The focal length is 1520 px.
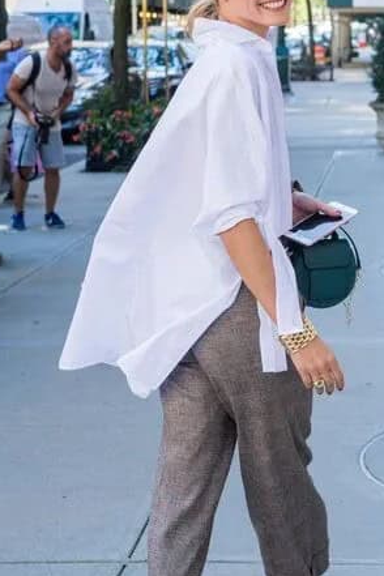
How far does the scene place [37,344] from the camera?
26.4 ft

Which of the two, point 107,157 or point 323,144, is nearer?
point 107,157

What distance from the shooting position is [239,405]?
3344mm

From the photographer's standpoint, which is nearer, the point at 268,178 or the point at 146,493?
the point at 268,178

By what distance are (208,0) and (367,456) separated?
284 cm

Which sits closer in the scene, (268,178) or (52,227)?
(268,178)

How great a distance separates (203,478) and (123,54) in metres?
14.9

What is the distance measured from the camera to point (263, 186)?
3.22 meters

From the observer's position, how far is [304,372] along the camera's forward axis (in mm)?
3218

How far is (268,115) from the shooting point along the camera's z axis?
10.7 feet

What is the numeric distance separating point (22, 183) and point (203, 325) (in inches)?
369

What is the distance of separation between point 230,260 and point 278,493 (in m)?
0.57

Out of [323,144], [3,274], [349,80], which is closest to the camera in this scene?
[3,274]

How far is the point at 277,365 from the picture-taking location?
327cm

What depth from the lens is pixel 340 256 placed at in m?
3.37

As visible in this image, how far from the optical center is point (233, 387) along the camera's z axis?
10.9ft

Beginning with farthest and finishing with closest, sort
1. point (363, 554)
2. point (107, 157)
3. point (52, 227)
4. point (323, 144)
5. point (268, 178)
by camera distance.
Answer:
point (323, 144), point (107, 157), point (52, 227), point (363, 554), point (268, 178)

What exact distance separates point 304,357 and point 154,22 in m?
37.2

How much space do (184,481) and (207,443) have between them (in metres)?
0.10

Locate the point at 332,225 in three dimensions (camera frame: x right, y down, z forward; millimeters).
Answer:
(315, -141, 3407)

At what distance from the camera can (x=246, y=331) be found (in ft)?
10.8

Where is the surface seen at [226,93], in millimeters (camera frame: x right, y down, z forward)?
(74, -414, 3222)

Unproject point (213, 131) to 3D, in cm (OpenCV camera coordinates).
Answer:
(5, -33, 321)
